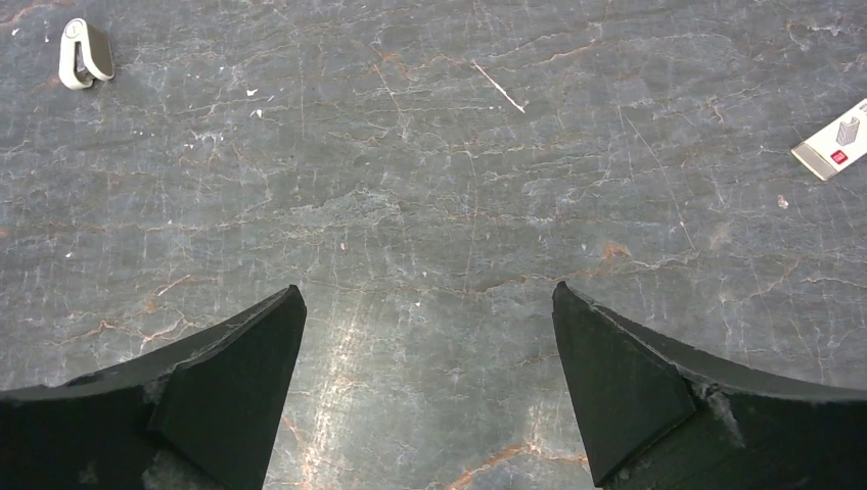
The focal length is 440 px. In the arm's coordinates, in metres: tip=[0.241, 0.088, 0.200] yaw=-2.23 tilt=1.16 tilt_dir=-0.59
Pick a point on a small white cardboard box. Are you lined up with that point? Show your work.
Small white cardboard box: pixel (832, 148)
Spot straight below the gripper: (471, 334)
Error right in the picture ≈ 0.257 m
Error up in the picture ≈ 0.122 m
Picture right, in the arm's axes = (cos(yaw), sin(yaw)) = (cos(-2.23), sin(-2.23)) = (-0.612, -0.790)
Picture up, in the arm's axes = (-sin(yaw), cos(yaw)) = (0.790, -0.612)
Move = error right · picture right + error up · picture up = 0.257 · (-0.612, -0.790) + 0.122 · (0.790, -0.612) = (-0.061, -0.278) m
New position = tip + move = (0.241, 0.088) + (-0.061, -0.278) = (0.180, -0.190) m
Length of the move = √((-0.061)² + (-0.278)²) = 0.285 m
Lined up (within 0.02 m)? 0.285 ≥ 0.02, so no
